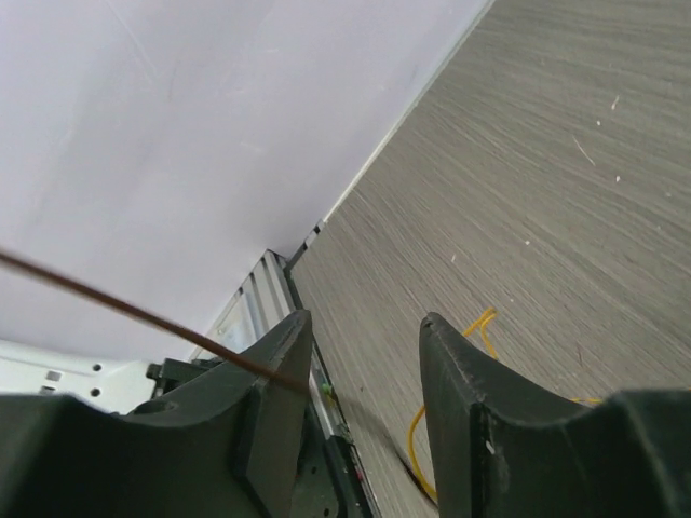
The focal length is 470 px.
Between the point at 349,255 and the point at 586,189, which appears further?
the point at 349,255

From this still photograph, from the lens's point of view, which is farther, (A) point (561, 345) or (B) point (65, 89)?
(B) point (65, 89)

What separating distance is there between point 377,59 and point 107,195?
0.38 m

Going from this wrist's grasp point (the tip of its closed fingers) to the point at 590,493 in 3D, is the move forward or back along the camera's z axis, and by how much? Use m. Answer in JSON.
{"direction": "back", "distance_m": 0.110}

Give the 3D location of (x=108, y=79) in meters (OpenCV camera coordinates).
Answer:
(-0.261, -0.199, 0.530)

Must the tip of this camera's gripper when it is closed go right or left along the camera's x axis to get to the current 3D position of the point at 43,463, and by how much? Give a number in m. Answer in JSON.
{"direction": "left", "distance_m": 0.027}

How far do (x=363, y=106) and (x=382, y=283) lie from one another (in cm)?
29.0

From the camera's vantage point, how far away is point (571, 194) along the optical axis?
0.33 m

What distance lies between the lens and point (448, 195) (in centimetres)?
43.4

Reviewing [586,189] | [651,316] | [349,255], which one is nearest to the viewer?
[651,316]

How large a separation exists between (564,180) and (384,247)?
0.629 feet

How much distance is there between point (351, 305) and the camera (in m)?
0.48

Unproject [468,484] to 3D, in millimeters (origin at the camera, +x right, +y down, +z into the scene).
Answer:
(20, 36, 73)

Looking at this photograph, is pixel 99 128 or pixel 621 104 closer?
pixel 621 104

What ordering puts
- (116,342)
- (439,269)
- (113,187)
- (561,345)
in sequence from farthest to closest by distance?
(116,342)
(113,187)
(439,269)
(561,345)

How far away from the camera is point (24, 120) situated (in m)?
0.53

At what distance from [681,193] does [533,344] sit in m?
0.13

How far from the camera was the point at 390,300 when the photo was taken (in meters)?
0.44

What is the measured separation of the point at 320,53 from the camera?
581 mm

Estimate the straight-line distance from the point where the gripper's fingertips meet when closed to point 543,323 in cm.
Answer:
19.9

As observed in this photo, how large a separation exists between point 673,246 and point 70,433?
1.003 ft

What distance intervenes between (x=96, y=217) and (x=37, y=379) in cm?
30.5

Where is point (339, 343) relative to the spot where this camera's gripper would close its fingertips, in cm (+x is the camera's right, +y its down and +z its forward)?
(-1.1, 6.5, 31.9)

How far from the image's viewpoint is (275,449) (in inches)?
3.68

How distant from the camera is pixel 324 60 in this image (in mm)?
588

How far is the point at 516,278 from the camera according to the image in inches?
13.14

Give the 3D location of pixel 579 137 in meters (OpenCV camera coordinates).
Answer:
(0.177, -0.092, 0.343)
